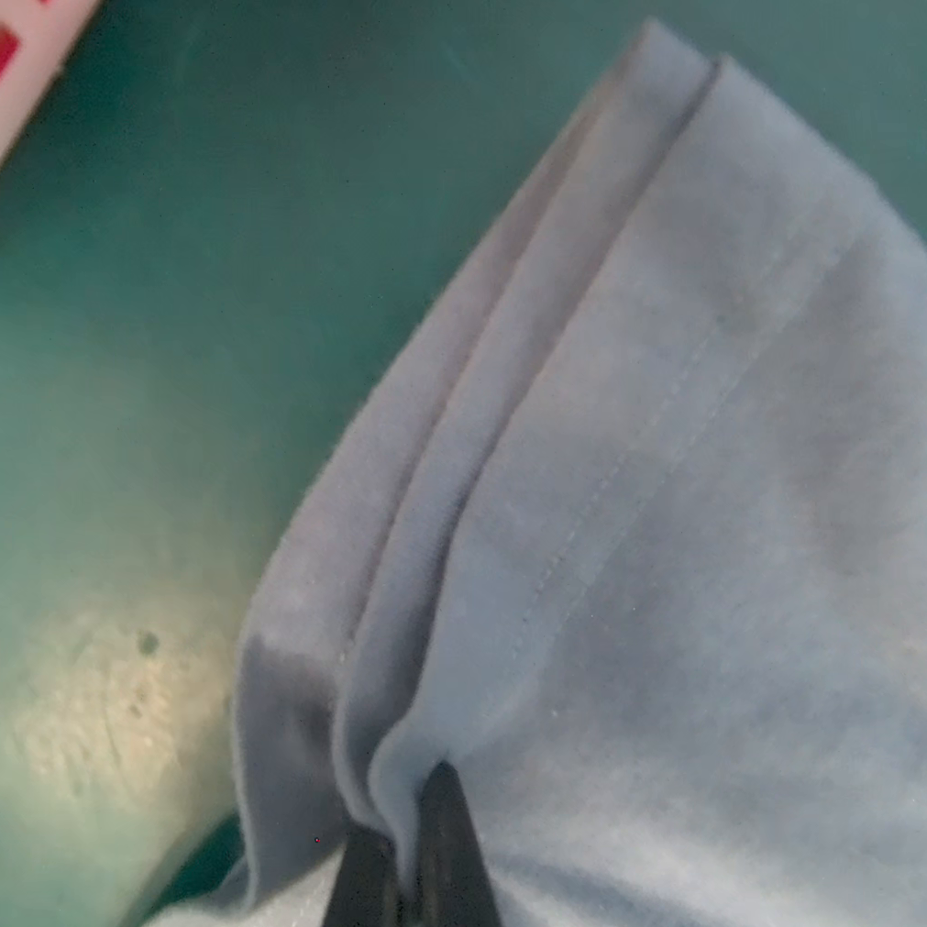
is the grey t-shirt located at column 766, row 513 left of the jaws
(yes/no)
no

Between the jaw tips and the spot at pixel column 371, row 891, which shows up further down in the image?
The spot at pixel column 371, row 891.

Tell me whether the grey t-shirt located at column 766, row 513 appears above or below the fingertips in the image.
Above.

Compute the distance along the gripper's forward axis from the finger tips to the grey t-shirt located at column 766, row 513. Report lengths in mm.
12 millimetres.

